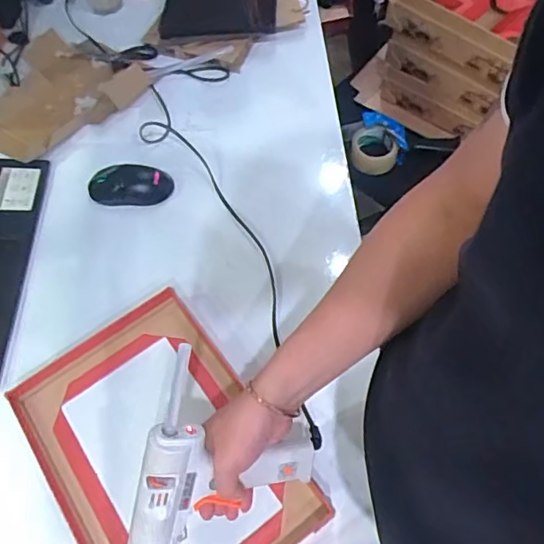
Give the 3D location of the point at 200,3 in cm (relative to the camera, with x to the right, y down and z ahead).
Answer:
(-12.7, -47.7, 94.2)

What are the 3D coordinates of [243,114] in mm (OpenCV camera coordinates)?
(-45, -253, 851)

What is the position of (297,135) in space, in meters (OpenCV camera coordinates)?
(0.040, -0.217, 0.839)

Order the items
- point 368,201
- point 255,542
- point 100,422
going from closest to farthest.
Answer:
point 255,542 < point 100,422 < point 368,201

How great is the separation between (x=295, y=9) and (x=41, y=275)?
60.8 cm

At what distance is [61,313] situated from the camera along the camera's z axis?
2.206 feet

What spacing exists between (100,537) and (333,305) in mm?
361

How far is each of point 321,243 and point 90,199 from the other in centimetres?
33.7

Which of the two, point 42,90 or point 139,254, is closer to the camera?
point 139,254

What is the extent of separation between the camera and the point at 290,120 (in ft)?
2.80

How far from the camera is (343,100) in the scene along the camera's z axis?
1.17 metres

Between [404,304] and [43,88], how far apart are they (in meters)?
0.73

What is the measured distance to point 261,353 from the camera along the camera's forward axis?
2.115 feet

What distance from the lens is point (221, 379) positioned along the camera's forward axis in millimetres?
626

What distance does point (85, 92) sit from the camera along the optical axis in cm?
88.6

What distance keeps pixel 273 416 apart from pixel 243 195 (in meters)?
0.39

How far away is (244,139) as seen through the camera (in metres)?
0.82

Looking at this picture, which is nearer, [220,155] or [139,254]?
[139,254]

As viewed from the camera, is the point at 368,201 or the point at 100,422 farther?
the point at 368,201

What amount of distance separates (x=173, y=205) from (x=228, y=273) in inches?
5.36

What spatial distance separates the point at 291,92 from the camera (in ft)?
2.92

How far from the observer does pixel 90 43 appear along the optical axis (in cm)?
90.9

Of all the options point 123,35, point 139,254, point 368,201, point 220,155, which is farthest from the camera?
point 368,201
